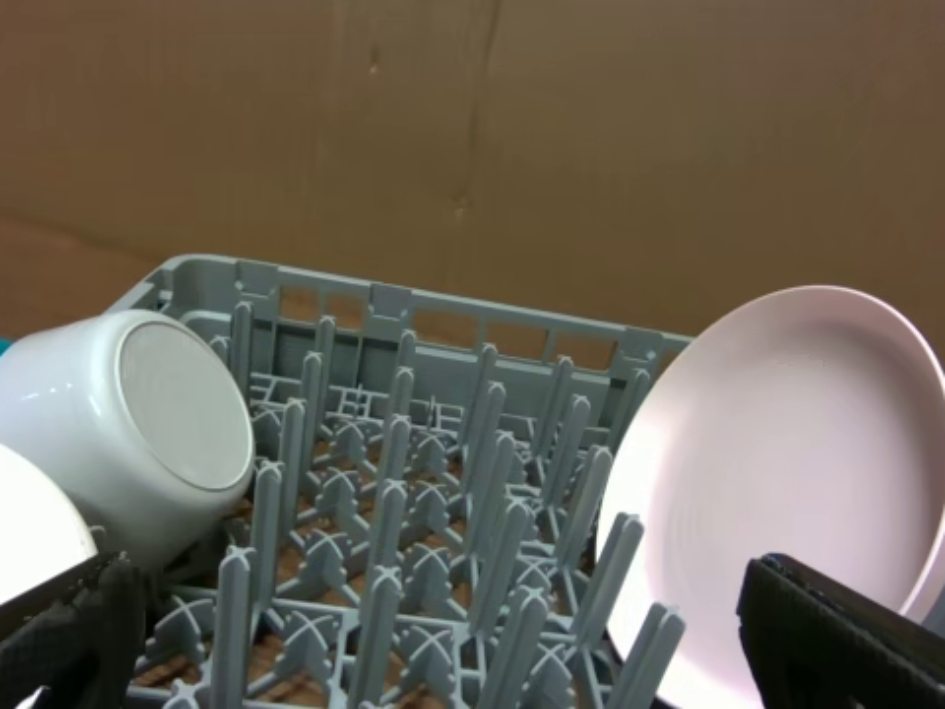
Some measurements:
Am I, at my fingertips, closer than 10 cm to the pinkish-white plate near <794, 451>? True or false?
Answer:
false
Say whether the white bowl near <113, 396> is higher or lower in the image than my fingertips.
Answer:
higher
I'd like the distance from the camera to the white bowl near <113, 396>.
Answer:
23.8 cm
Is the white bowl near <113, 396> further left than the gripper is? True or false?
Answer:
true
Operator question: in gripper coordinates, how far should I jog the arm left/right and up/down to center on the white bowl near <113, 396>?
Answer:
left: 12.4 cm; down: 4.3 cm
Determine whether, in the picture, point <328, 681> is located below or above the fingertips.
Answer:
below
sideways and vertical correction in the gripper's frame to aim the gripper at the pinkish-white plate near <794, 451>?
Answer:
right: 15.7 cm; down: 8.8 cm
